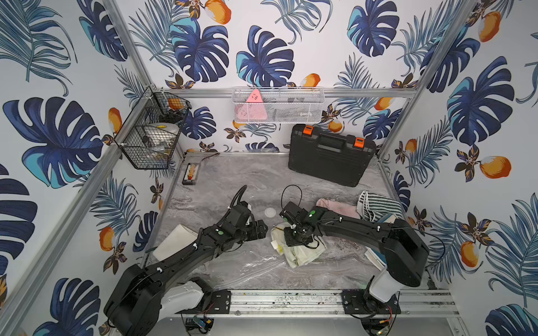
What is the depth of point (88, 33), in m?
0.634
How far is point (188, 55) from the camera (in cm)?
84.2
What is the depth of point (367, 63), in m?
0.866
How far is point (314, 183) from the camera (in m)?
1.110
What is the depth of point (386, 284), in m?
0.561
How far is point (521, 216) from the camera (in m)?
0.551
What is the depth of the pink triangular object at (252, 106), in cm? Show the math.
Physical span ≈ 13.1 cm
Edge pixels: (252, 90), (252, 121)
Apparent span = 121 − 90 = 31 px
Focal length ≈ 210 px
Distance from the camera = focal length × physical span ÷ apparent span = 210 × 13.1 ÷ 31 = 88.7 cm
